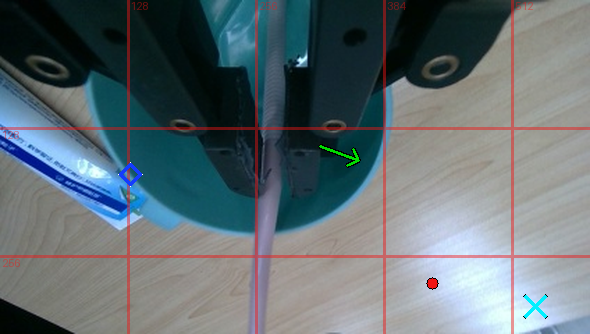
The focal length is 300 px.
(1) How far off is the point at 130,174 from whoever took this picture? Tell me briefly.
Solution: Roughly 10.0 cm.
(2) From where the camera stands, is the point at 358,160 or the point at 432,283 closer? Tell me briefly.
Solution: Looks like the point at 358,160.
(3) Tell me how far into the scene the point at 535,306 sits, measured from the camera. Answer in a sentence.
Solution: It's about 27.1 cm away.
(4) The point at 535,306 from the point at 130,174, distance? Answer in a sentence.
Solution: I'd say 34.5 cm.
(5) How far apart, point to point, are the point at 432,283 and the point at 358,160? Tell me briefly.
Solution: About 22.5 cm, straight-line.
